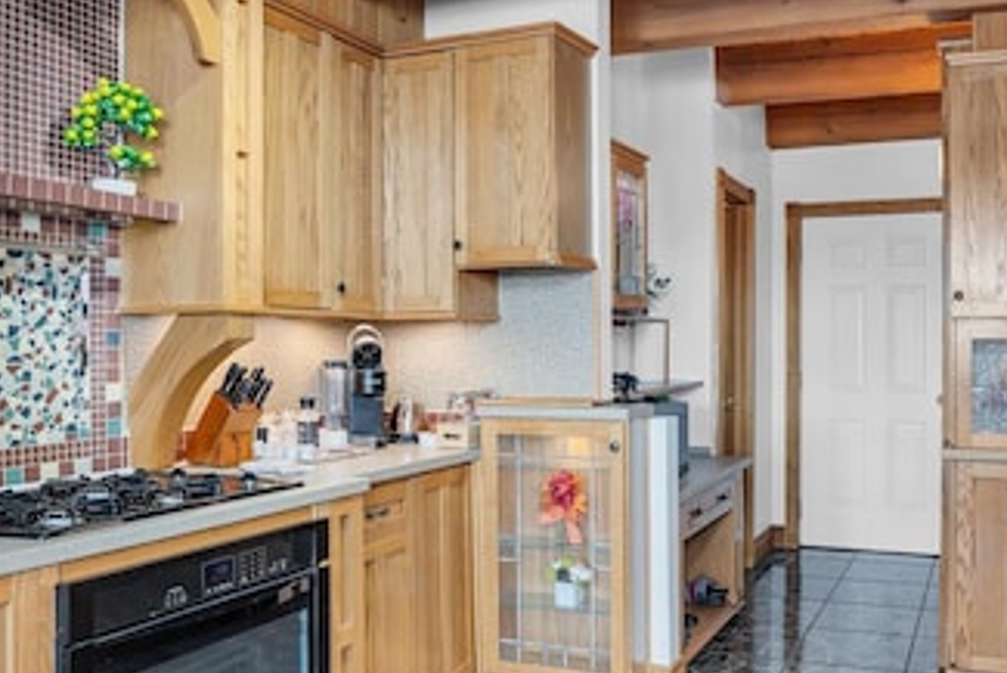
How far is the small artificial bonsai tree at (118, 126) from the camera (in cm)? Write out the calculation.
Edges: (65, 118), (155, 163)
Real size ≈ 28.5 cm
Size in the image = sqrt((155 - 65)^2 + (163 - 118)^2) = 101 px
Focal length ≈ 990 px
Distance from the camera = focal length * real size / size in the image = 990 * 28.5 / 101 = 279.4 cm
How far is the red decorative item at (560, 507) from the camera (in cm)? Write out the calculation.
Edges: (571, 469), (571, 545)
Real size ≈ 27.2 cm
Size in the image = 545 - 469 = 76 px
Distance from the camera = focal length * real size / size in the image = 990 * 27.2 / 76 = 354.3 cm
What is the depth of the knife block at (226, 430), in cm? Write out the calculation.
Edges: (186, 436), (255, 436)
Real size ≈ 21.9 cm
Size in the image = 255 - 186 = 69 px
Distance from the camera = focal length * real size / size in the image = 990 * 21.9 / 69 = 314.2 cm
